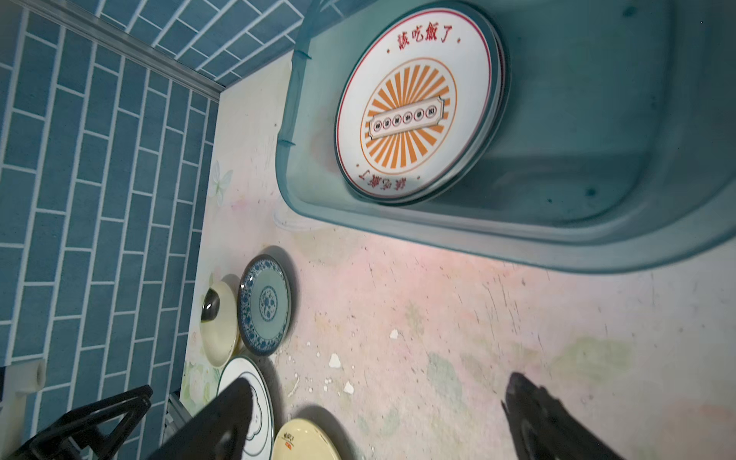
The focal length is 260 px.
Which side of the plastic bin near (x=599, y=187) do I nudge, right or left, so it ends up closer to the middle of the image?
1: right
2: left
1

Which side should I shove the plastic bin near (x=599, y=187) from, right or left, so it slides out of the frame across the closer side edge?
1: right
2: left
2

